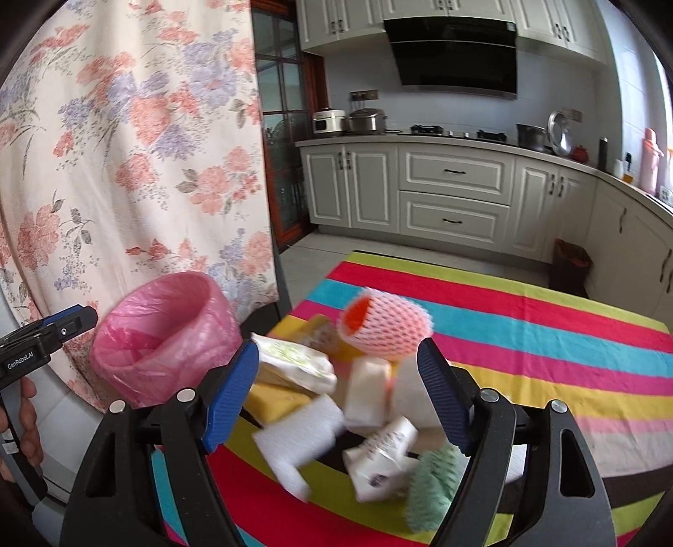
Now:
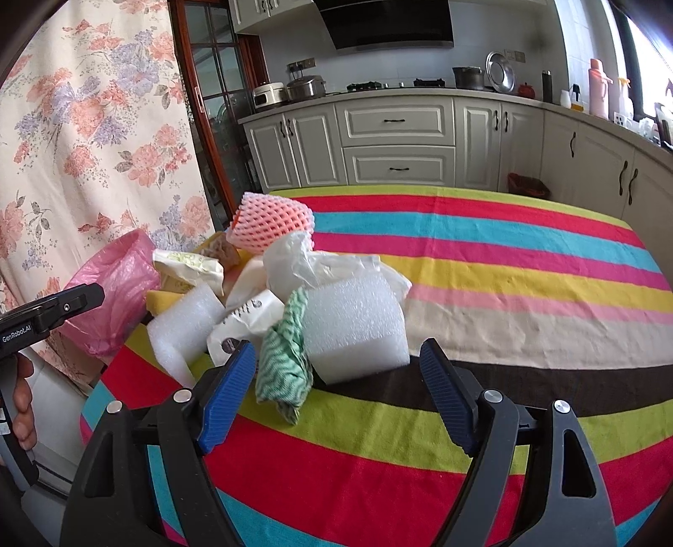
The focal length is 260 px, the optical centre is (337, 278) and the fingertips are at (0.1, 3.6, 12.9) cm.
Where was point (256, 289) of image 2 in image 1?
[381, 406]
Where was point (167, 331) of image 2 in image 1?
[286, 449]
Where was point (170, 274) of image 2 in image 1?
[276, 372]
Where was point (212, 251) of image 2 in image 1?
[317, 342]
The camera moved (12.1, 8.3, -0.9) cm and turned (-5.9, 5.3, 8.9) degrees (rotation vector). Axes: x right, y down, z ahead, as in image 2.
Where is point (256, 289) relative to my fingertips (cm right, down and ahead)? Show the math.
Match in image 1: (381, 406)
Lens distortion: too large to triangulate
Estimated depth ≈ 25.9 cm
Right of the camera ≈ -8.4 cm
Down from the camera ≈ 1.2 cm
Offset = (right, down, depth) − fingertips = (-8.4, 1.2, 25.9) − (0.1, 3.6, 12.9) = (-8.5, -2.4, 13.0) cm
Between the fingers? no
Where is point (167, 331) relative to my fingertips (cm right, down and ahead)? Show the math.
Match in image 1: (286, 449)
Lens distortion: too large to triangulate
Estimated depth ≈ 19.8 cm
Right of the camera ≈ -15.7 cm
Down from the camera ≈ 4.9 cm
Offset = (right, down, depth) − fingertips = (-15.7, 4.9, 19.8) − (0.1, 3.6, 12.9) = (-15.8, 1.3, 6.9) cm
Between the fingers? no
